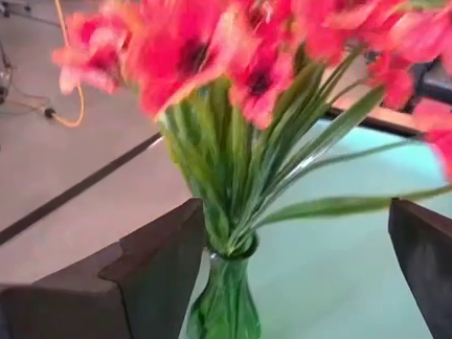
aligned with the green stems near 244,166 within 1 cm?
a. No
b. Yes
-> a.
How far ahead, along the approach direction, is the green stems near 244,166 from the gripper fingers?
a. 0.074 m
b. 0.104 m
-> a.
